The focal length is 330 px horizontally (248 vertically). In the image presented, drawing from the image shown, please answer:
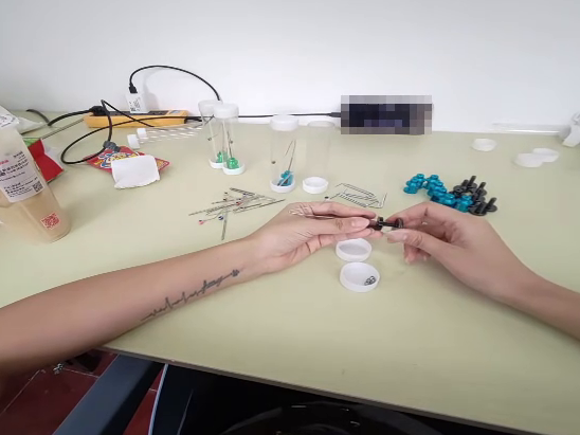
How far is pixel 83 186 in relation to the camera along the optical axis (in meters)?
0.47

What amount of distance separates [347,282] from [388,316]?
0.05 meters

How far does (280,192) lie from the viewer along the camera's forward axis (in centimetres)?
46.3

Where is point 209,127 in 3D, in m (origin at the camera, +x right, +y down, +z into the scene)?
(-0.149, -0.220, 0.588)

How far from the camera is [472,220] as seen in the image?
29.6 centimetres

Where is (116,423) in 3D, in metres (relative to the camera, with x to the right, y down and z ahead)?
(-0.159, 0.249, 0.312)

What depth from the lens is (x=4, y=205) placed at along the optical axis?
29.9 centimetres

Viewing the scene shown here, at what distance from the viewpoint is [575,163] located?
54.8cm

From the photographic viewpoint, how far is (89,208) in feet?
1.39

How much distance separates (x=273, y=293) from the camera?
311mm

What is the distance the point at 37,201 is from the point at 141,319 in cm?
20.0

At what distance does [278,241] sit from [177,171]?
0.29 meters

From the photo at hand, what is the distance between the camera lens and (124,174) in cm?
47.9

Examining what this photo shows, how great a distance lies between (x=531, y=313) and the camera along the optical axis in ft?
0.94

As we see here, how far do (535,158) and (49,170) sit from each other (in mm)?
745

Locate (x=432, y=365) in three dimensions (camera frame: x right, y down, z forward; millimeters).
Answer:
(100, 140, 264)
